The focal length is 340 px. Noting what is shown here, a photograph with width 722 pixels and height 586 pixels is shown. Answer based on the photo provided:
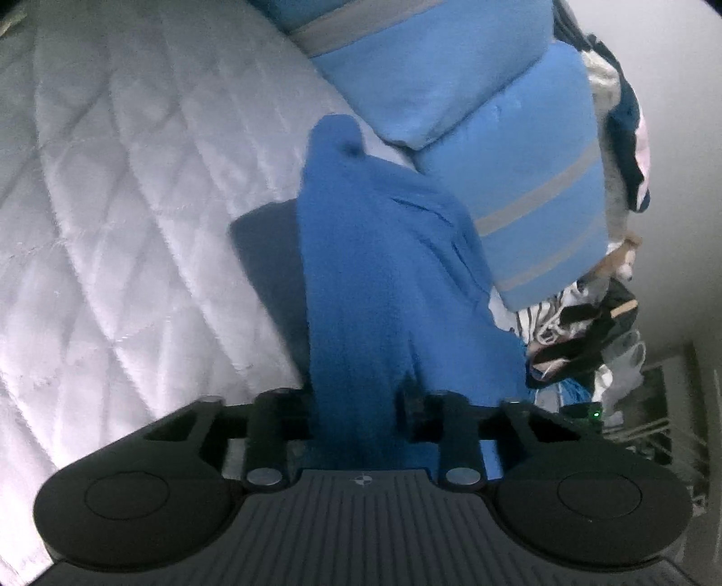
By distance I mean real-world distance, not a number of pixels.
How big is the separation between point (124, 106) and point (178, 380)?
0.125 m

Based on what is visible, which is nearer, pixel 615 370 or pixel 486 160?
pixel 486 160

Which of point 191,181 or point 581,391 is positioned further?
point 581,391

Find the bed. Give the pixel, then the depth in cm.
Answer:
[113,203], 9.7 cm

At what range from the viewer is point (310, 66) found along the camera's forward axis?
10.15 inches

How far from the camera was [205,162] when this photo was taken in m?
0.143

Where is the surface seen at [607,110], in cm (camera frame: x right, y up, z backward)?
(47.3, 36.9, -43.4)

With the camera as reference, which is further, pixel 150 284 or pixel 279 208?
pixel 279 208

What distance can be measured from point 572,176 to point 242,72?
51.5 centimetres

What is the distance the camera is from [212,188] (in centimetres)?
14.4

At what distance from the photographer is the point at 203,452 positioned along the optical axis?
66 millimetres

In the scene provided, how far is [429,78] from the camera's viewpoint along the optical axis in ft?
0.964

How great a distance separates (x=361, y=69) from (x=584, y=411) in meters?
0.565

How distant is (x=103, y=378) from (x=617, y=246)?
3.507 ft

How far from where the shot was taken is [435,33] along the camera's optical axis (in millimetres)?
248

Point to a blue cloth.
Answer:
(361,280)

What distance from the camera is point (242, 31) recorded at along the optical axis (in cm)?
18.4

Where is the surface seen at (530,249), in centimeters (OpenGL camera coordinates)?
(32.0, 9.7, -57.4)

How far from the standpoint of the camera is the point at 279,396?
10.0 cm
